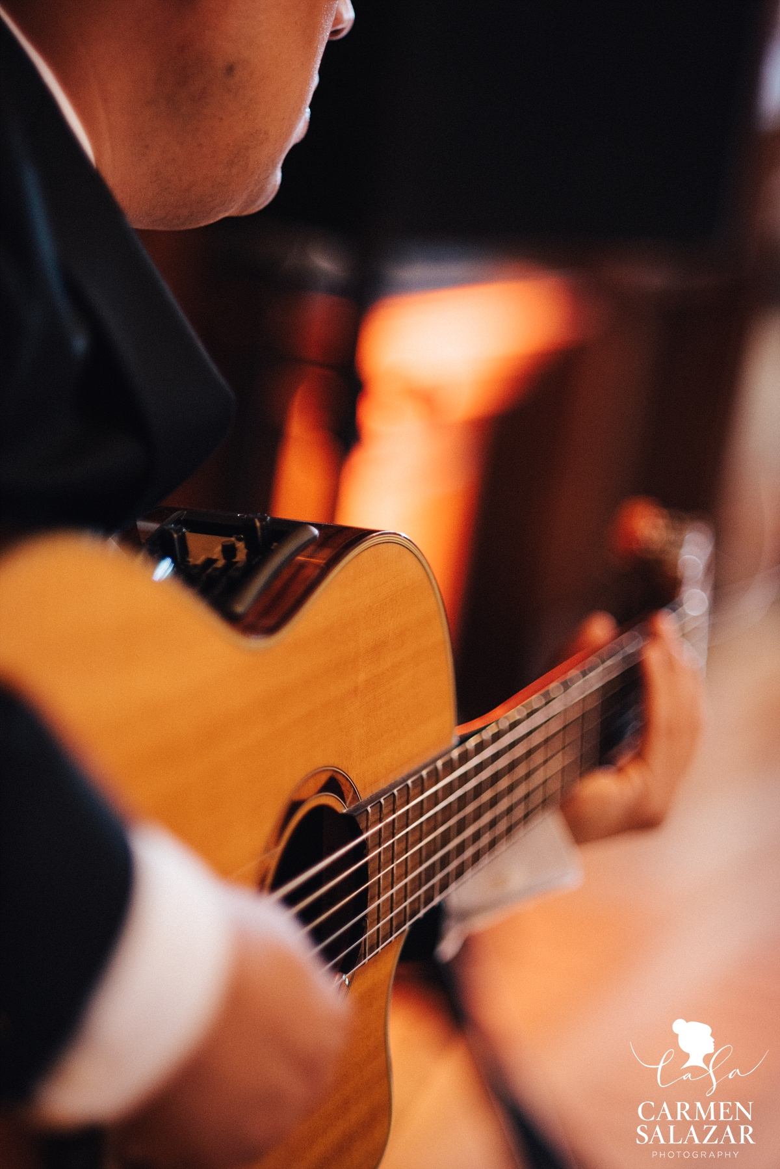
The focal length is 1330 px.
Which has more distance from the camera: the guitar soundhole or the guitar fretboard?
the guitar fretboard

Which one's nearer, the point at 108,145 or the point at 39,985?
the point at 39,985

What's the length of the vector from the guitar soundhole at 329,884 to the guitar fretboard at 475,801?
0.177 meters

please estimate depth for the point at 65,175
0.647 meters

distance camera the point at 296,664
0.720 meters

